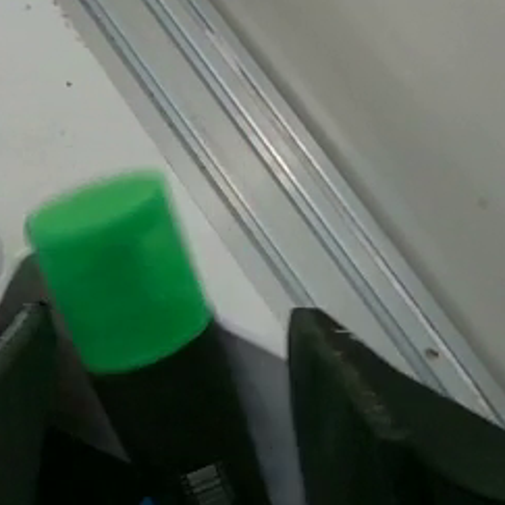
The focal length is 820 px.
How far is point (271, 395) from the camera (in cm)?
17.8
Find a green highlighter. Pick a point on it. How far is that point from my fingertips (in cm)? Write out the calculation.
Where the fingertips would meet: pixel (165, 325), depth: about 14.9 cm
Green highlighter: pixel (115, 260), depth: about 14.5 cm
Ahead = object depth - fingertip depth = 14.5 - 14.9 = -0.4 cm
Right of the fingertips: about -0.9 cm
Down from the fingertips: about -1.2 cm
Straight-line distance = sqrt(ahead^2 + right^2 + down^2) = sqrt((-0.4)^2 + (-0.9)^2 + (-1.2)^2) = 1.6 cm
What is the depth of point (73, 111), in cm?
34.1
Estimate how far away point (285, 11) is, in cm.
42.5
